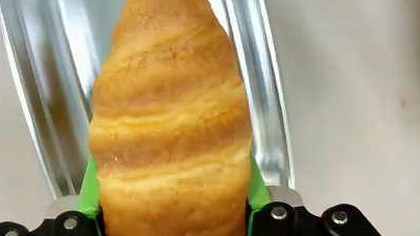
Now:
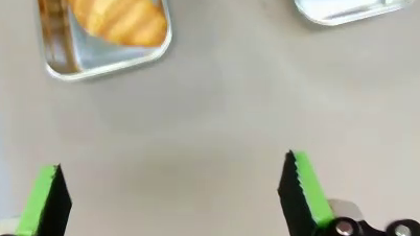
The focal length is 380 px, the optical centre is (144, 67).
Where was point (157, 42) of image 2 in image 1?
hidden
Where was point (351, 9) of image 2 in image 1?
out of view
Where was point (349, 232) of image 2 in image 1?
on the gripper
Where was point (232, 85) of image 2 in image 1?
hidden
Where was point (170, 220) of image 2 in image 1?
out of view
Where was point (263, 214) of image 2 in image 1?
out of view
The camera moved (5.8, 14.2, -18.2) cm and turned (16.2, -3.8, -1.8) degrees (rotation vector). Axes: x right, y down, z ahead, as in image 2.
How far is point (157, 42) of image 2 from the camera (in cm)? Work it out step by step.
In image 1: hidden, so can't triangulate
Estimated depth ≈ 35.2 cm
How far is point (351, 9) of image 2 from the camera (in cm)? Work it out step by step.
In image 1: out of view, so can't triangulate
Estimated depth ≈ 33.2 cm
